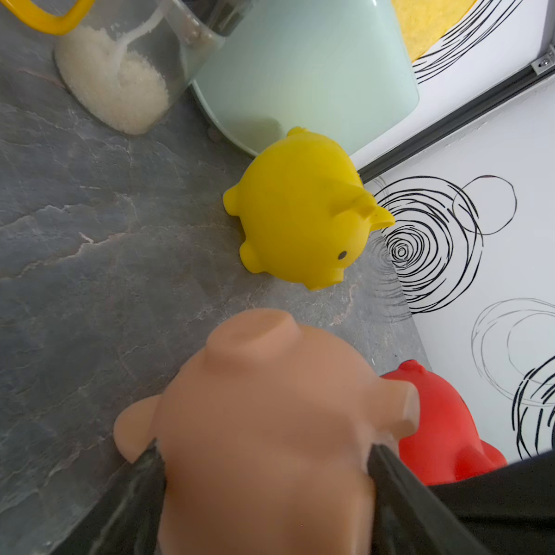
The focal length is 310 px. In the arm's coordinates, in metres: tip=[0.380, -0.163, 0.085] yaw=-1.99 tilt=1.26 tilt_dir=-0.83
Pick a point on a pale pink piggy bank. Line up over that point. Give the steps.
Pale pink piggy bank: pixel (269, 423)
Going straight down, the gripper lands at: (264, 456)
Offset right in the image: about -0.006 m
Offset up in the image: about 0.007 m
Image right, in the arm's axes = (cos(yaw), sin(yaw)) = (cos(-1.99), sin(-1.99)) = (-0.407, -0.913)
Image up, in the arm's axes = (-sin(yaw), cos(yaw)) = (0.913, -0.407)
Move = offset right * image right + offset up * image up = -0.006 * (-0.407, -0.913) + 0.007 * (0.913, -0.407) = (0.009, 0.003) m
Goal = tip + move = (0.380, -0.163) + (0.009, 0.003) = (0.389, -0.160) m
Length of the move = sqrt(0.009^2 + 0.003^2) = 0.009 m
Lined up before the move (within 0.02 m)? 0.009 < 0.02, so yes
